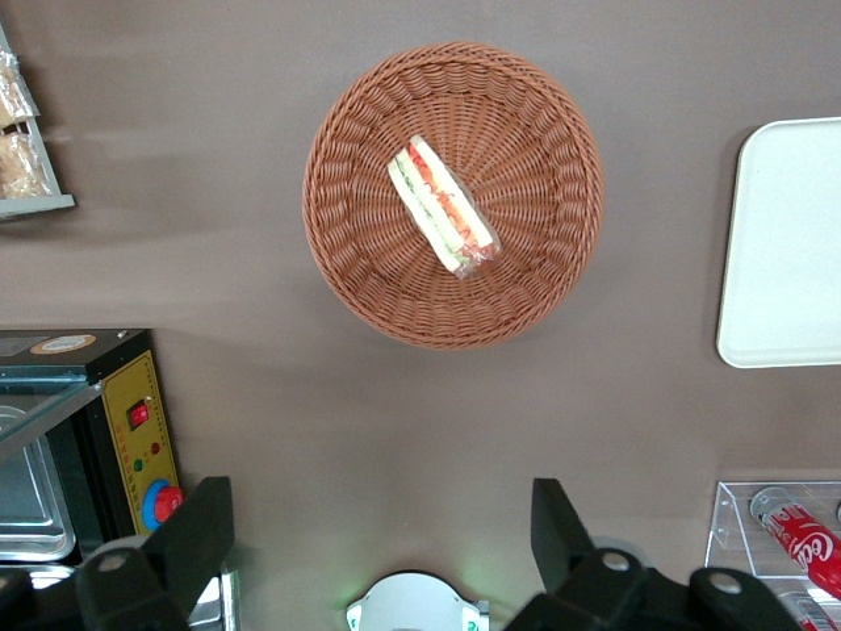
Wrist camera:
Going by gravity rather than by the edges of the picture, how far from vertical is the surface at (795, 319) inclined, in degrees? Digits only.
89
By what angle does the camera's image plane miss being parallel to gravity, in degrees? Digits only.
72
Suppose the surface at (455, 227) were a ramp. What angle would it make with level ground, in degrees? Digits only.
38
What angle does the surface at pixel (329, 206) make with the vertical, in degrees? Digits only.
32
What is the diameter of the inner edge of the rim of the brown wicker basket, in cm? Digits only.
27.3
